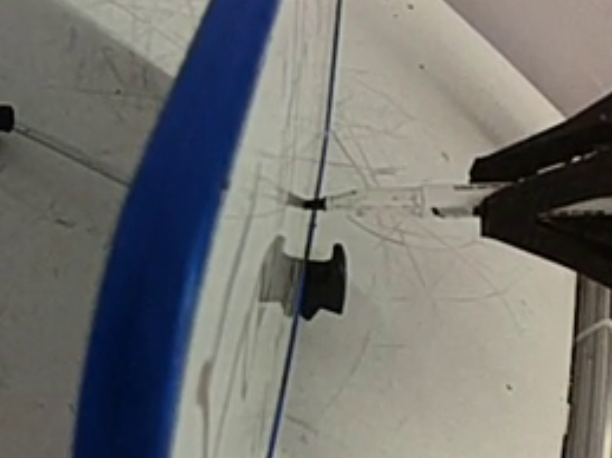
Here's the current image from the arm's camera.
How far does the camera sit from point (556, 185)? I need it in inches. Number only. 9
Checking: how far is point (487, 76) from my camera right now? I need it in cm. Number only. 65
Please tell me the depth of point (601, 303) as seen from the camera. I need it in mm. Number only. 527
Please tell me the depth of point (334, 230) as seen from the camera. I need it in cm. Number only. 40
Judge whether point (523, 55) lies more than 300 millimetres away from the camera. yes
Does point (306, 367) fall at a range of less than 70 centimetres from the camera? yes
